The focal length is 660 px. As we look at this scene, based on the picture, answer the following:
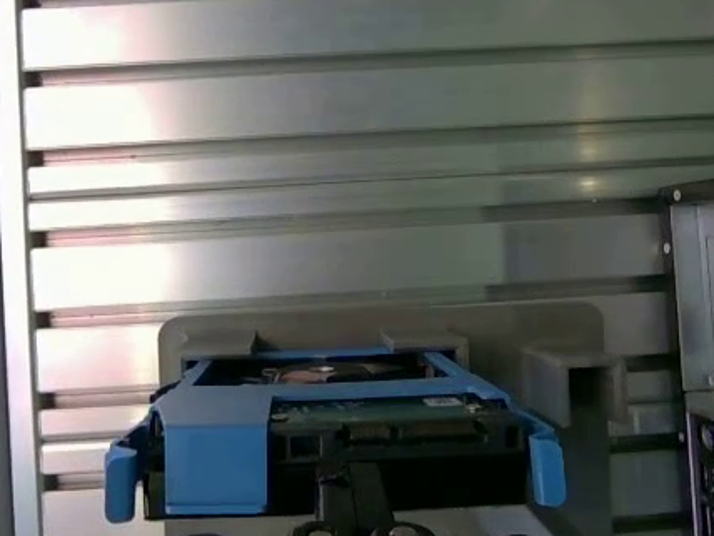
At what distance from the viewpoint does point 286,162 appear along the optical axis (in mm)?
323

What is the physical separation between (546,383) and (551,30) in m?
0.174

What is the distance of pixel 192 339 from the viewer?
305 mm

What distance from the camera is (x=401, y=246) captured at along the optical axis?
329 mm

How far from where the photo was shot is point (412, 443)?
0.176 m

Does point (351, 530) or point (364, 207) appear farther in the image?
point (364, 207)

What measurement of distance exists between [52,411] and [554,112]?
0.950ft

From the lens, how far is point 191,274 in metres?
0.320

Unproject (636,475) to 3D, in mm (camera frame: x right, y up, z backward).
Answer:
(139, -103, -344)

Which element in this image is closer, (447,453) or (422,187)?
(447,453)

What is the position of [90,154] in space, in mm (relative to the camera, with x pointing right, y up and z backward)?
(-132, 56, -315)

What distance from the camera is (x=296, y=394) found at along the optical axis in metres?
0.205

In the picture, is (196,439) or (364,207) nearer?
(196,439)

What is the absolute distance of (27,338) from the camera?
313 mm

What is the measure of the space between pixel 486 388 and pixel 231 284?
0.500ft

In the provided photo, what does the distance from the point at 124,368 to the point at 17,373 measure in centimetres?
5.2

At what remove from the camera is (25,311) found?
12.31 inches
